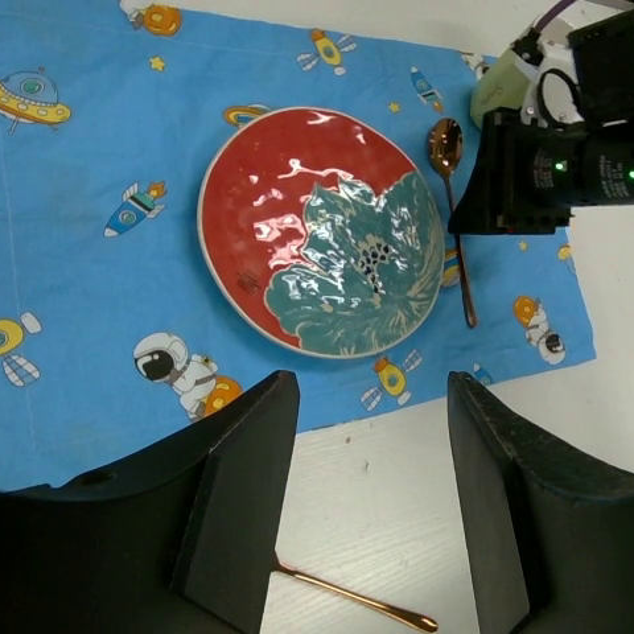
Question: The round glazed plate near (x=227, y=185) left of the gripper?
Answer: Yes.

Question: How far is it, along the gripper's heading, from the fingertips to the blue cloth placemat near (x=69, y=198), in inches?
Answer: 8.4 inches from the fingertips.

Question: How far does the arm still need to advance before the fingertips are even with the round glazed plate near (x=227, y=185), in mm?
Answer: About 249 millimetres along the axis.

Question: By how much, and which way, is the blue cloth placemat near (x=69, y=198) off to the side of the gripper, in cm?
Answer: It's 21.7 centimetres left.

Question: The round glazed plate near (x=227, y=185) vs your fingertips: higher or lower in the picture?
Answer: In the picture, the round glazed plate near (x=227, y=185) appears higher than the fingertips.

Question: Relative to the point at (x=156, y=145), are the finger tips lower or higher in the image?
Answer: In the image, the finger tips appear lower than the point at (x=156, y=145).

